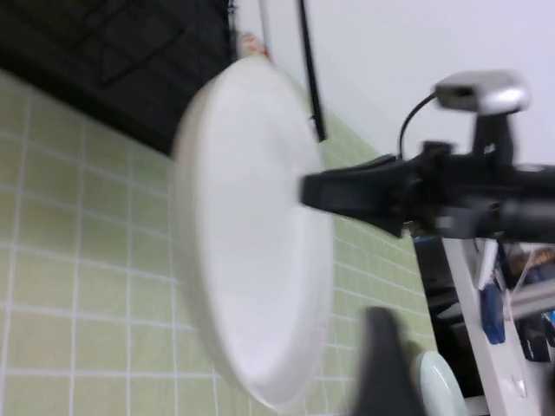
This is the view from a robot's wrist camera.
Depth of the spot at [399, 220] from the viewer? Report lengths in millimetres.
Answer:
370 millimetres
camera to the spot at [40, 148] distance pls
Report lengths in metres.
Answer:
0.408 metres
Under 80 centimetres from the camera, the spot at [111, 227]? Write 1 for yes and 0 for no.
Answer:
1
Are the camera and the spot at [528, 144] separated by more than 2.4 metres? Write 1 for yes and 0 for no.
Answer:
0
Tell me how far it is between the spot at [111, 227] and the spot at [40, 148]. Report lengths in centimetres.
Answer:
8.3 centimetres
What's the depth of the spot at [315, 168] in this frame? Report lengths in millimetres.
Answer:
409 millimetres
